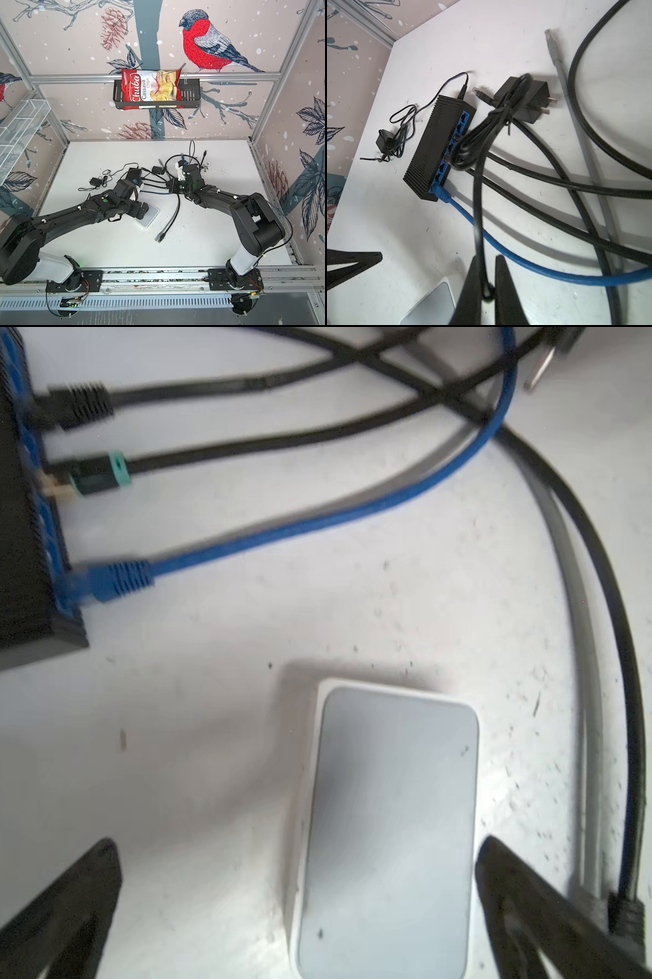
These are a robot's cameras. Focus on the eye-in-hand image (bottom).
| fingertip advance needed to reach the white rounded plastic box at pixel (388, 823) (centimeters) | 3.6 |
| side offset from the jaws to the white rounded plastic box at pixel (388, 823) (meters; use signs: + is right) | 0.037 |
